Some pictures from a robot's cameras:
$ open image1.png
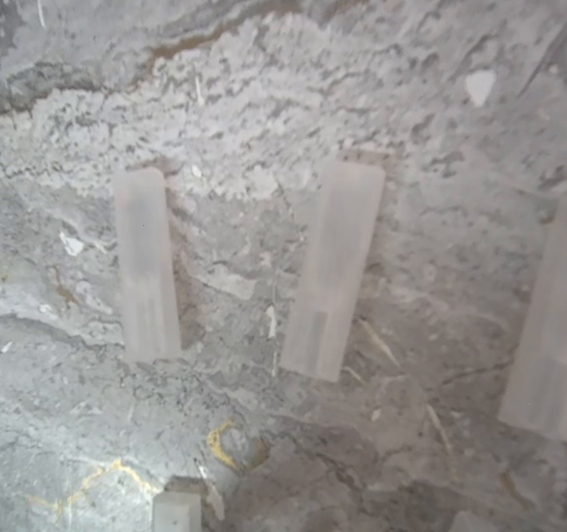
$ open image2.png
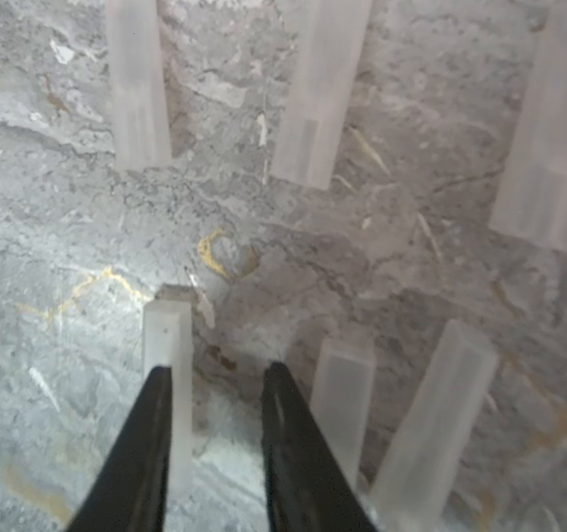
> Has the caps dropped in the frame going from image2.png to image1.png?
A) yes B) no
A)
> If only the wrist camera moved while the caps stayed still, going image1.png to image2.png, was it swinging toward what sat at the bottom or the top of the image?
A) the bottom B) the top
A)
